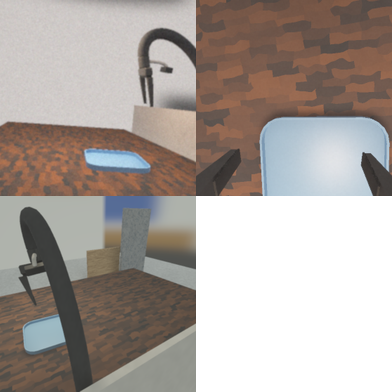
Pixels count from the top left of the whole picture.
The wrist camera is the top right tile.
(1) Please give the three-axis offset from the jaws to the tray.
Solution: Right by 2.7 cm / down by 17.6 cm / forward by 21.4 cm.
